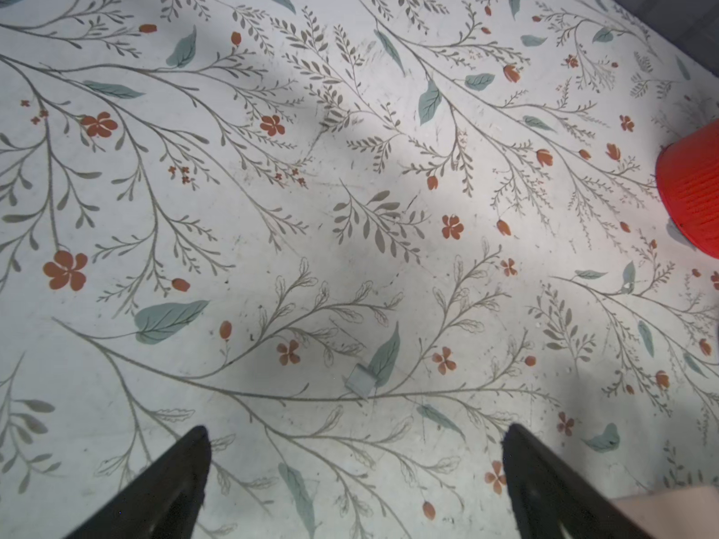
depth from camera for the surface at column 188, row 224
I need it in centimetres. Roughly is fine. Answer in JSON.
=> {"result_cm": 16}
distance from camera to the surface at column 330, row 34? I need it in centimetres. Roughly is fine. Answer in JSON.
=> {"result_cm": 22}
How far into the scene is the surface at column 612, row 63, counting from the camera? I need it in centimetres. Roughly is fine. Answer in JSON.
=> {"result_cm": 29}
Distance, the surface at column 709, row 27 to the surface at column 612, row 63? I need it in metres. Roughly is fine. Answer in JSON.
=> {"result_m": 0.17}
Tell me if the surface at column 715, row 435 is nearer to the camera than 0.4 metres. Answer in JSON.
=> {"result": true}
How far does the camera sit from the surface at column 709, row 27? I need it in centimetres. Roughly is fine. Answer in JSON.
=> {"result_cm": 34}
